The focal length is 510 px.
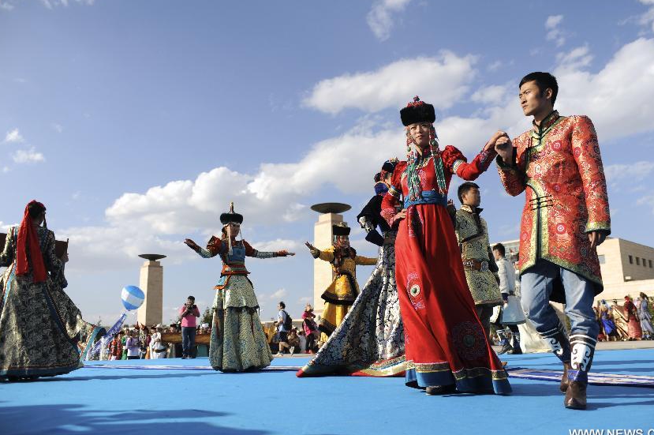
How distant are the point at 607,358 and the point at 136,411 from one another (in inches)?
274

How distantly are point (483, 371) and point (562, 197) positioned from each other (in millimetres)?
1288

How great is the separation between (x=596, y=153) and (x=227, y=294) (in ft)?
17.7

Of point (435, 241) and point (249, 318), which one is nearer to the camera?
point (435, 241)

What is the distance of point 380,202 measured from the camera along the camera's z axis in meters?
5.26

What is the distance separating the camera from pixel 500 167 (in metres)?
3.28

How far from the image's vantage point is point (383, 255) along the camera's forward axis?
5347mm

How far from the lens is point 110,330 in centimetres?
1561

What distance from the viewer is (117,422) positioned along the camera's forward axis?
2.72 meters

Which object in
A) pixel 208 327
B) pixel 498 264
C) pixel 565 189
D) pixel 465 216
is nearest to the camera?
pixel 565 189

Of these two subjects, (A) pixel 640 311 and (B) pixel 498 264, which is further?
(A) pixel 640 311

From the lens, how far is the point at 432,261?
363cm

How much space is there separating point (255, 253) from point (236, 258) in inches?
15.4

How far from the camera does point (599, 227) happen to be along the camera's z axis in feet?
8.98

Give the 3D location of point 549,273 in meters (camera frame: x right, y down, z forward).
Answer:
(1.32, 0.33, 3.03)

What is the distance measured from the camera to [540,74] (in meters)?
3.25

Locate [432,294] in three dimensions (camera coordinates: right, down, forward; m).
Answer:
(0.74, 0.53, 3.56)

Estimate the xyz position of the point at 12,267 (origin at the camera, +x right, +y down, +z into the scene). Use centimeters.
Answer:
(-379, 60, 625)

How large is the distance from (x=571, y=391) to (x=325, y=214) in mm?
24475

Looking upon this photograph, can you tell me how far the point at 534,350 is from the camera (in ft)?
33.2

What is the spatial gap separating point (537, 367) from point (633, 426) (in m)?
4.11

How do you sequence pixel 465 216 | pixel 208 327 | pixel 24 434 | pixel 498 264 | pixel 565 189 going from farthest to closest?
pixel 208 327 > pixel 498 264 > pixel 465 216 > pixel 565 189 > pixel 24 434

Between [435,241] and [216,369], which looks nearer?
[435,241]
